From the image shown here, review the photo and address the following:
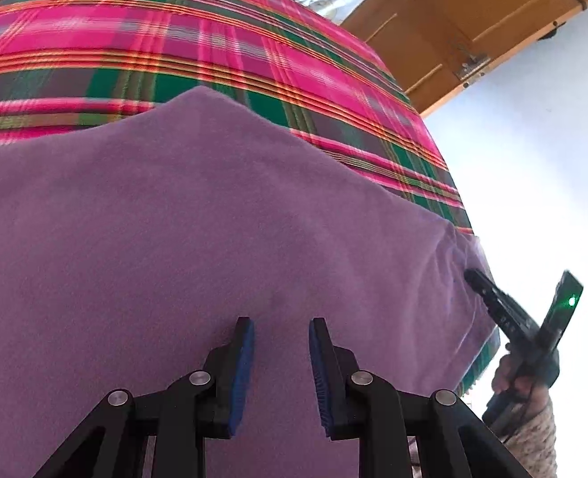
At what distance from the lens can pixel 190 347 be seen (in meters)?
0.099

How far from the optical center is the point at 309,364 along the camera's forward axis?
0.129 metres

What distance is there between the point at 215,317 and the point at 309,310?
0.166ft

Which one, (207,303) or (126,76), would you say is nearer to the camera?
(207,303)

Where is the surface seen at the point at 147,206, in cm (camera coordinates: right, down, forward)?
(-6.3, -1.5, 10.7)

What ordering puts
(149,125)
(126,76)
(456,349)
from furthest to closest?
(456,349) > (126,76) > (149,125)

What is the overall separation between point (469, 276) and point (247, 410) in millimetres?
276

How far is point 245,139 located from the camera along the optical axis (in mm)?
143

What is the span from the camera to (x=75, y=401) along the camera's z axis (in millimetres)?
63

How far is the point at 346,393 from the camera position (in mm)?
71

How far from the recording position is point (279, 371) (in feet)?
0.387

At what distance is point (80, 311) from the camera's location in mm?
78

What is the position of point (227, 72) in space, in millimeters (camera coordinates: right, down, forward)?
(-54, -141, 196)

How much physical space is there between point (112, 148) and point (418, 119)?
20.36 inches

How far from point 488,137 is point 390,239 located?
117.8 centimetres

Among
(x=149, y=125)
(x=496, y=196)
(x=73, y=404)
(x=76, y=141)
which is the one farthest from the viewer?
(x=496, y=196)

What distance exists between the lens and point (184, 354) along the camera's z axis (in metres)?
0.096

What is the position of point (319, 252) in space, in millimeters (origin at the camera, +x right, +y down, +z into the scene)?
(14, 8, 153)

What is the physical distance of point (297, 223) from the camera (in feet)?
0.493

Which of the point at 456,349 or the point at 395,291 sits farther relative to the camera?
the point at 456,349

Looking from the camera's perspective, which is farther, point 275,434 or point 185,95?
point 185,95

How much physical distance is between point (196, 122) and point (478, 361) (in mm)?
378

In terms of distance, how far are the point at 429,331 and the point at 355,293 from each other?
9.2cm
